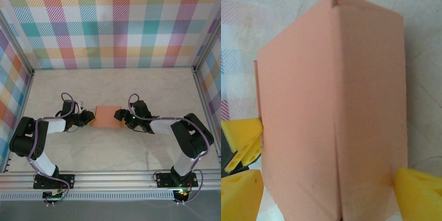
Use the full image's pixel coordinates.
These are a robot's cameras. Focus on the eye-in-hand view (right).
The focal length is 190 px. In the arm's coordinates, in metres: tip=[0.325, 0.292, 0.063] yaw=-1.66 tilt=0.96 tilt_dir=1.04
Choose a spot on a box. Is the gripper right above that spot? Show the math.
Box: at (332, 103)
Spot straight below the gripper: (327, 178)
Offset right in the image ~ 0.011 m
Offset up in the image ~ 0.038 m
Image right, in the arm's axes = (cos(yaw), sin(yaw)) = (cos(-1.66), sin(-1.66)) = (-0.089, -0.996)
Image up, in the arm's axes = (-sin(yaw), cos(yaw)) = (0.996, -0.089)
Move = offset right * image right + offset up * image up = 0.011 * (-0.089, -0.996) + 0.038 * (0.996, -0.089) = (0.037, -0.014) m
Target = tip + move = (0.325, 0.292) + (0.037, -0.014) = (0.362, 0.278) m
Distance to move = sqrt(0.037**2 + (-0.014)**2) = 0.040 m
Lined up (within 0.02 m)? 0.040 >= 0.02, so no
